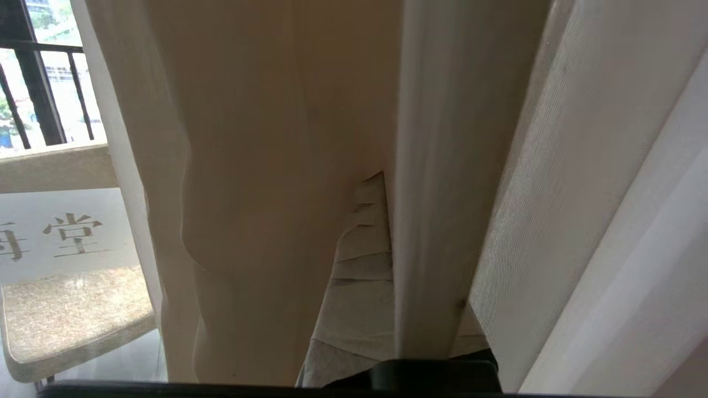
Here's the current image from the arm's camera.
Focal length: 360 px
Query: How far does the spot at (37,36) lie from the point of view of this shot? Give it in millimeters. Number only.
Result: 1413
Query: What is the distance between the camera and the spot at (41,22)? Give it in millimeters. Number only.
Result: 1400
Query: Work out how far the spot at (94,149) is from the camera's viewpoint. Give it in millimeters. Number only.
Result: 1275
